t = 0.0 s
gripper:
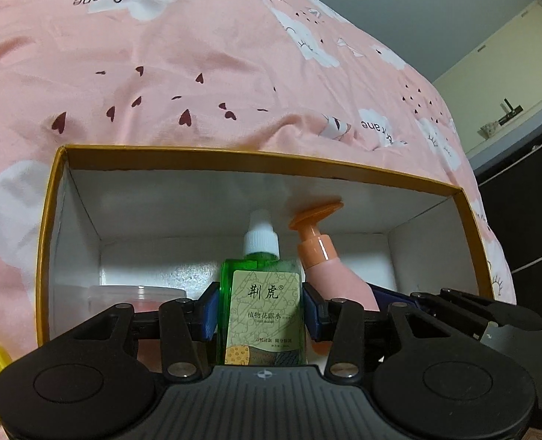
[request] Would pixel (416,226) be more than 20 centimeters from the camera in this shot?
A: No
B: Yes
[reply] B
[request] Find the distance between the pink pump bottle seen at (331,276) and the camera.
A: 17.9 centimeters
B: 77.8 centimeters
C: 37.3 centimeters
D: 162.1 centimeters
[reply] A
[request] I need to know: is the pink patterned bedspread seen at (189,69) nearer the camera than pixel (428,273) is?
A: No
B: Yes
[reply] A
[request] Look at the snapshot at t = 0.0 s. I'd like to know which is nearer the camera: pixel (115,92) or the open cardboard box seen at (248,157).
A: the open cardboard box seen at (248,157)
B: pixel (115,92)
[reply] A
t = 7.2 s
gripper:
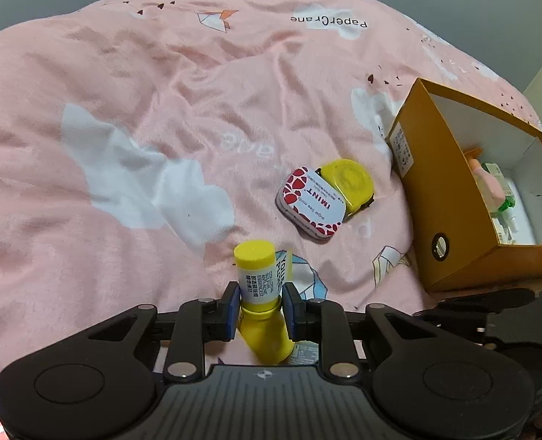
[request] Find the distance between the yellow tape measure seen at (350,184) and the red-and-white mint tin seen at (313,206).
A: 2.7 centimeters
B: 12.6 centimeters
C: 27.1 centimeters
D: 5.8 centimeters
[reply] D
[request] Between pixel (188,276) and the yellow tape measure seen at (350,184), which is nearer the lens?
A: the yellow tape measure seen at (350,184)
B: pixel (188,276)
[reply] B
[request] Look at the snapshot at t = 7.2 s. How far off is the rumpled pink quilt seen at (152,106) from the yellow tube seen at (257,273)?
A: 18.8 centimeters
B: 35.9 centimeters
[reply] A
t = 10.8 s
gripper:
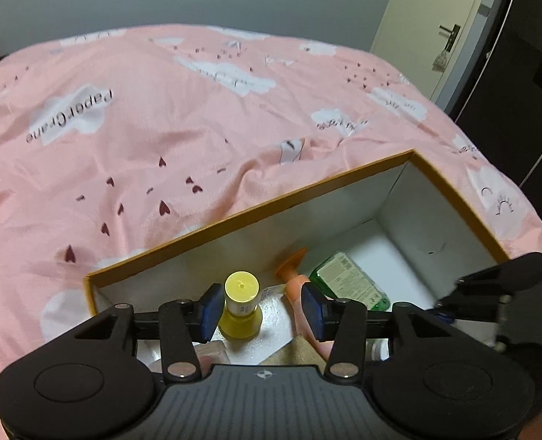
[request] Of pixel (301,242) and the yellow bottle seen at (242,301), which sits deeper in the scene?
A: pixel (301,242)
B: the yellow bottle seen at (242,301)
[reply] A
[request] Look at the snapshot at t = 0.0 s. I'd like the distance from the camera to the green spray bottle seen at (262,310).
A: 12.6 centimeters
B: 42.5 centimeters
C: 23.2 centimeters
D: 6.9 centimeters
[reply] A
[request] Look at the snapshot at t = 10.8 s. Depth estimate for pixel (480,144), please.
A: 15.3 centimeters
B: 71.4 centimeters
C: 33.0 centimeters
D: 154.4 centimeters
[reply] D
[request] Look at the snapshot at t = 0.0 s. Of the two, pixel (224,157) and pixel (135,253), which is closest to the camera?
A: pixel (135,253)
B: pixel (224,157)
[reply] B
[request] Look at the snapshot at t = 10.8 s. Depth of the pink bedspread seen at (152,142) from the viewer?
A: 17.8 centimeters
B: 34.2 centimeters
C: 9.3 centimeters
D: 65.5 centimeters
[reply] B
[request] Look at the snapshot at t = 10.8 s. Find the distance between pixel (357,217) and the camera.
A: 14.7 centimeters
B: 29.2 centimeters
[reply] B
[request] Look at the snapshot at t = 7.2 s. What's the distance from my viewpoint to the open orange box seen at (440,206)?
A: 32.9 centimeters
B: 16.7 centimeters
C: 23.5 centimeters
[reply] C
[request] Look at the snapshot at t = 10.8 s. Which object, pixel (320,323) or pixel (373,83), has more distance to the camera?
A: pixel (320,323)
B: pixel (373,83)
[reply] B
